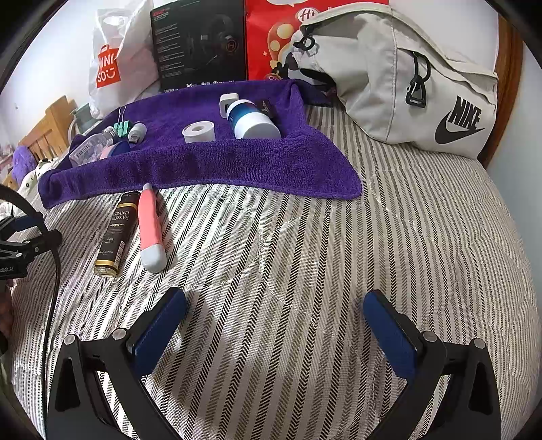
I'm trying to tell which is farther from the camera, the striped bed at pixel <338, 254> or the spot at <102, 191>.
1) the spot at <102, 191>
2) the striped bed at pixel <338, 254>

1

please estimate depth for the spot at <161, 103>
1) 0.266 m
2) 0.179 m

1

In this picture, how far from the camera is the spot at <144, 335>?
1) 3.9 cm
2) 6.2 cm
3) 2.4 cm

2

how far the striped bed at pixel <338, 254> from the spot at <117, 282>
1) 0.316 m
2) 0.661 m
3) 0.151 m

3

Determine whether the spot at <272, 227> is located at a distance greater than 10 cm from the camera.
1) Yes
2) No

1

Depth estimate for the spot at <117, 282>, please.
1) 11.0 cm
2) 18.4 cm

1

